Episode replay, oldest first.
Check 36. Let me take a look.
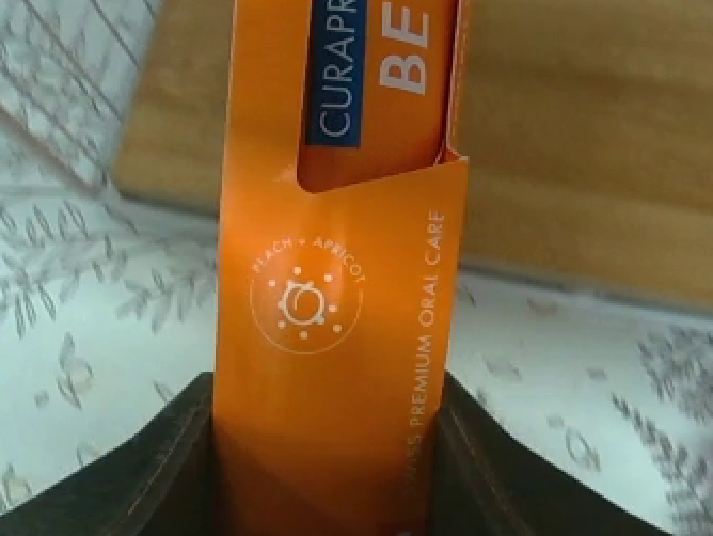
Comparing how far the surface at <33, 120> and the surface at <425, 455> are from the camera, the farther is the surface at <33, 120>.
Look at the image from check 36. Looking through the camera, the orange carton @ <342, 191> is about 116 mm away.
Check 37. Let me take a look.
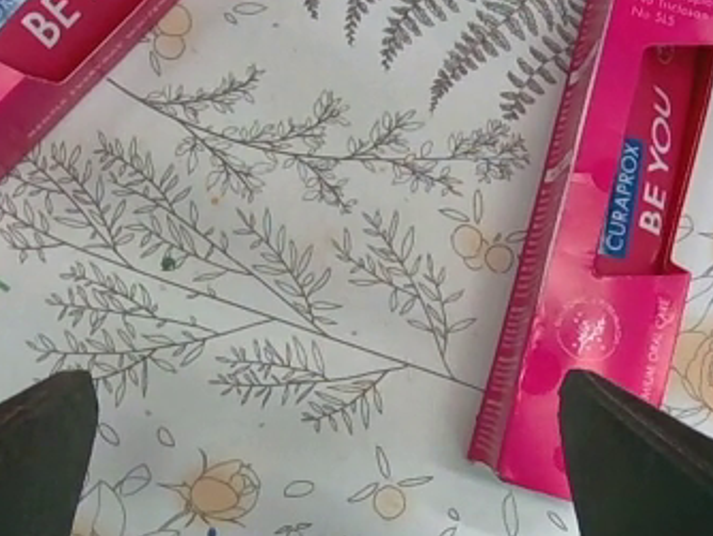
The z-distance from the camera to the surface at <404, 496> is 234 mm.
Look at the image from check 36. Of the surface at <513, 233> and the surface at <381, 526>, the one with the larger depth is the surface at <513, 233>.
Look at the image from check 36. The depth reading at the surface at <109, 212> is 194 mm.
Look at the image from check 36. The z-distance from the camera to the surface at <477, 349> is 182 mm.
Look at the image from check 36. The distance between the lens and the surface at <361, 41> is 120 mm.
